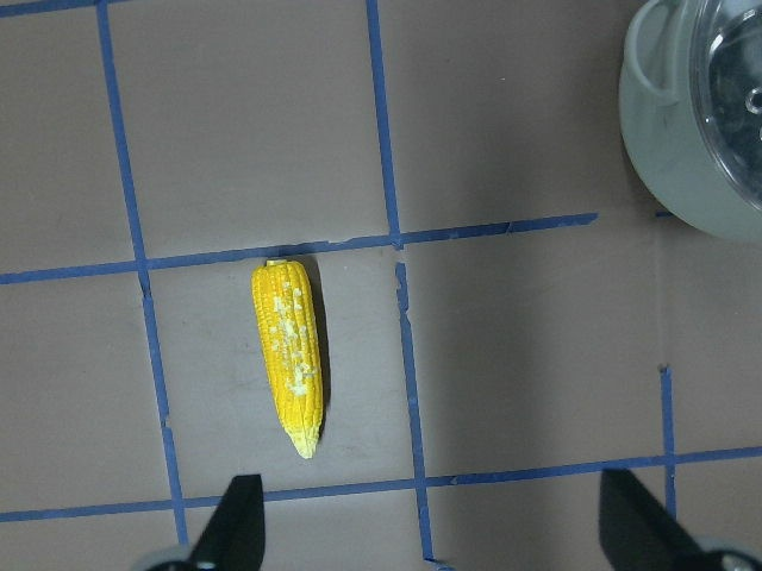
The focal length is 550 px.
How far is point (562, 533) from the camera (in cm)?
54.1
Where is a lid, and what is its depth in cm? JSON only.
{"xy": [736, 107], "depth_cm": 38.1}
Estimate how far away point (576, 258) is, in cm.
50.7
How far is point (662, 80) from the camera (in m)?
0.377
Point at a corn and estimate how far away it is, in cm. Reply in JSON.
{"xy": [281, 294], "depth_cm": 46.7}
